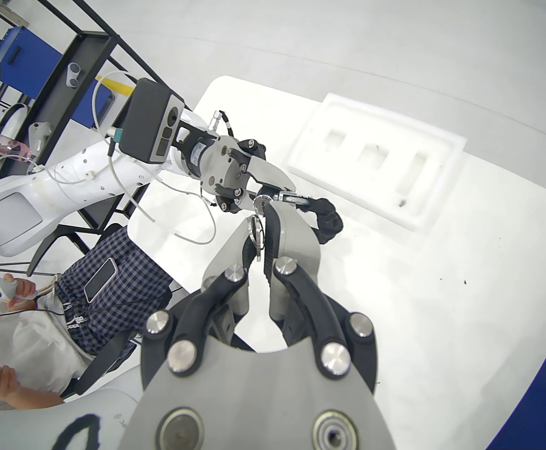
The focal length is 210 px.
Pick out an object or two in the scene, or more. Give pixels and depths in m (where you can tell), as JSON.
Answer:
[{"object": "metal key ring", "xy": [255, 232]}, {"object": "white foam tray", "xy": [387, 127], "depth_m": 0.425}]

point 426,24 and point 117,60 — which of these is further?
point 117,60

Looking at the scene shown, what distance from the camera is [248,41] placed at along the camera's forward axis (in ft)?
5.060

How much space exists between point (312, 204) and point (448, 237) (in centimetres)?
36.9

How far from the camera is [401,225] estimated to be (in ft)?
1.361

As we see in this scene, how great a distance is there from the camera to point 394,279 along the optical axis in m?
0.404

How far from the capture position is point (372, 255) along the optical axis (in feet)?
1.388

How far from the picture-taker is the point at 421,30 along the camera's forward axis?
111.1cm

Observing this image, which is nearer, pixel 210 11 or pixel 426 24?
pixel 426 24

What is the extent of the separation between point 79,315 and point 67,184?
57.5 centimetres

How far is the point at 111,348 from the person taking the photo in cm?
55.9

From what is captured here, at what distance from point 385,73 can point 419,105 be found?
295 mm

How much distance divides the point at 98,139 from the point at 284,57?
5.954ft

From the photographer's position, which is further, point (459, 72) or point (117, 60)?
point (117, 60)

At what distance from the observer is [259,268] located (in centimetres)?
48.6

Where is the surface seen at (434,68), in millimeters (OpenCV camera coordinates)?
(967, -856, 1045)

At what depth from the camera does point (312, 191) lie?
486mm

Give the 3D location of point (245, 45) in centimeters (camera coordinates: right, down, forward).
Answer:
(-16.3, -137.5, 154.1)
